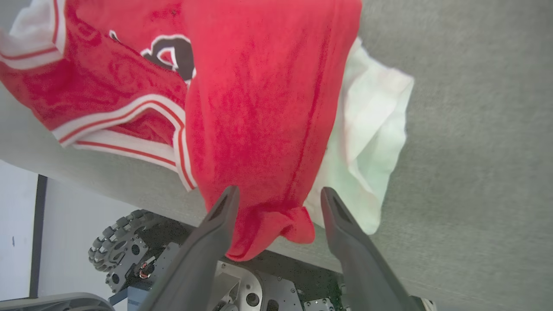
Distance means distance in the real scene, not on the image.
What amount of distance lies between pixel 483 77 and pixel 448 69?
23 millimetres

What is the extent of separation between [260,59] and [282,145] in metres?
0.05

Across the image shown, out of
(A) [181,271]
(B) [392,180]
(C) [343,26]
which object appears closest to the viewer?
(A) [181,271]

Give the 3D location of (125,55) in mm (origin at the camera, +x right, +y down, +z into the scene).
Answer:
(-144, -111, 198)

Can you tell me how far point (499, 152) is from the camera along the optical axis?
13.7 centimetres

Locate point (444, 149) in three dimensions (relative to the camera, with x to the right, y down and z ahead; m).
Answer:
(0.117, -0.015, 0.146)

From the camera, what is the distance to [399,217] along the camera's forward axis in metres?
0.16

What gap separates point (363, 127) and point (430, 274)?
12.2 cm

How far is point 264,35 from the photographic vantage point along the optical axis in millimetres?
122

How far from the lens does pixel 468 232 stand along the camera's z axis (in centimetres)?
14.5

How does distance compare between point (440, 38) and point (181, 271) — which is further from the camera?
point (440, 38)

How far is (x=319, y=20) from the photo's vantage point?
118 millimetres

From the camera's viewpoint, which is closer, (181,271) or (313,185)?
(181,271)

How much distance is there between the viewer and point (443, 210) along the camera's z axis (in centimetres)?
14.8

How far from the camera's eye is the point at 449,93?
0.14m

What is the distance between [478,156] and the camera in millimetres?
140

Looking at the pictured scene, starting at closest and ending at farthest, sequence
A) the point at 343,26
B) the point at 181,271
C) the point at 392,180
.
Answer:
the point at 181,271, the point at 343,26, the point at 392,180

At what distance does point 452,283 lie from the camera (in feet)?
0.50

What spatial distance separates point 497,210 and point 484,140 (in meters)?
0.05

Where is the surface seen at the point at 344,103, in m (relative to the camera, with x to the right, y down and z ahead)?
(0.049, -0.048, 0.153)

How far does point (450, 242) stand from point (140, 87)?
0.965ft

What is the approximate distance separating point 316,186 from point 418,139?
0.08 metres
